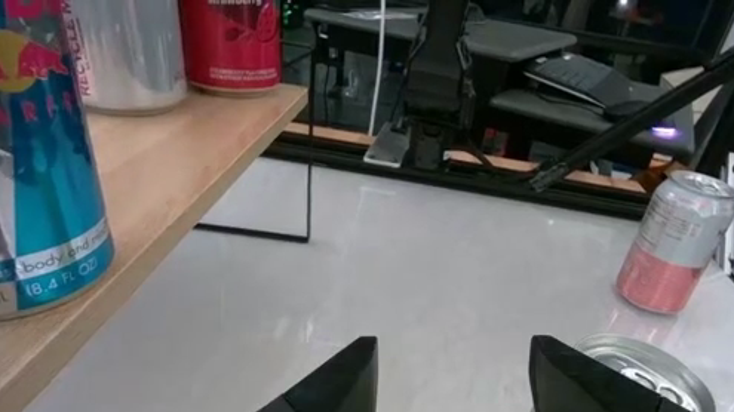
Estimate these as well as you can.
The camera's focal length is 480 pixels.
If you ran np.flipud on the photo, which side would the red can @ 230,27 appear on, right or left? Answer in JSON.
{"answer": "left"}

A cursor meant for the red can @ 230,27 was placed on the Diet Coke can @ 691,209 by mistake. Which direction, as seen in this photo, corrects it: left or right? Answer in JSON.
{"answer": "left"}

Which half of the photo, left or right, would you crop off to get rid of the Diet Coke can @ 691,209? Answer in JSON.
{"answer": "right"}

